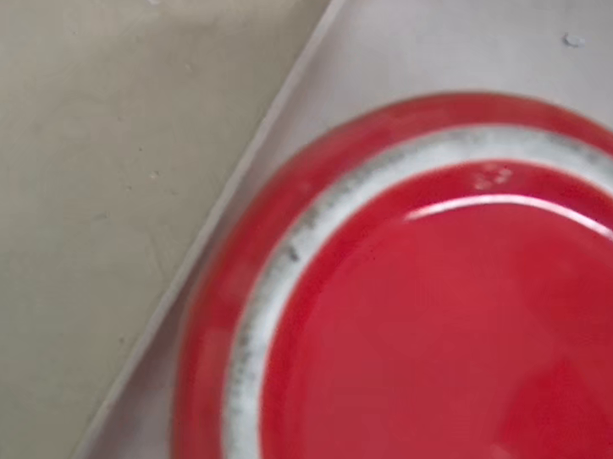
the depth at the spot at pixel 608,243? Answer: 7.6 cm
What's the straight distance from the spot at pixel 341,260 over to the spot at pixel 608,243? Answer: 3.6 cm
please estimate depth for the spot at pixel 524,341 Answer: 7.4 cm
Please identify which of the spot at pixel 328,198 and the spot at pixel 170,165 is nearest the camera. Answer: the spot at pixel 328,198
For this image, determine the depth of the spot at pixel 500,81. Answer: 17.2 cm
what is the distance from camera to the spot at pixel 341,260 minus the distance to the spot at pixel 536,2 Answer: -10.7 cm
